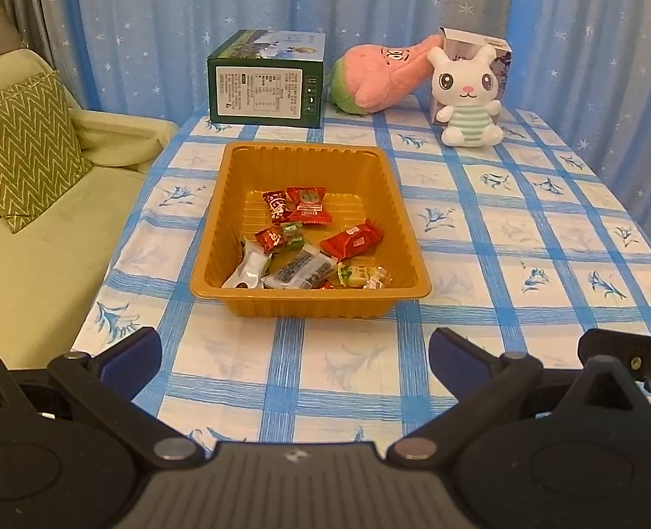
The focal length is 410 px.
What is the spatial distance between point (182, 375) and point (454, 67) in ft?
2.117

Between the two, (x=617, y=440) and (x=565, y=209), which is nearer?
(x=617, y=440)

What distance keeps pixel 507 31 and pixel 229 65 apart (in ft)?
2.190

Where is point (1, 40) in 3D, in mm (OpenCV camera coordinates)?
(-1068, -725, 888)

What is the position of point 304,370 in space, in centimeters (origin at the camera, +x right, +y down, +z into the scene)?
(-1.8, 9.8, 37.1)

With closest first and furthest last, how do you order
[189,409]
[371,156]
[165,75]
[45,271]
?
[189,409] → [371,156] → [45,271] → [165,75]

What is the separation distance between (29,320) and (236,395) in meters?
0.705

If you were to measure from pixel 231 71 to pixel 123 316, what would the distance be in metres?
0.466

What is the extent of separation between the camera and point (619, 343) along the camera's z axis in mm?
146

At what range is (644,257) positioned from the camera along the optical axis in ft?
1.700

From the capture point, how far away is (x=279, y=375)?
0.365m

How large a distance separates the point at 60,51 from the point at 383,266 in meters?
1.378

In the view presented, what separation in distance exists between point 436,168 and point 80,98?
1296 mm

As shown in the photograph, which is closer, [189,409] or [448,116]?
[189,409]

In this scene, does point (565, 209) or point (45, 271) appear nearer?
point (565, 209)

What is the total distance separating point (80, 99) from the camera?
1.221 m

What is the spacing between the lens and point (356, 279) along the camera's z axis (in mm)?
442

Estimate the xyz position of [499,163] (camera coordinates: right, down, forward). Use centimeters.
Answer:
(31.2, -17.3, 67.1)

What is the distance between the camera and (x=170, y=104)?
47.38 inches

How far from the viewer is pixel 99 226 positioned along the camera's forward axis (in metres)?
0.983

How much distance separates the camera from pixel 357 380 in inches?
14.47

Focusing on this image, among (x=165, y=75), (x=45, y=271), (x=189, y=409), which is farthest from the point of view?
(x=165, y=75)

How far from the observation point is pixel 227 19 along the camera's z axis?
0.939 m
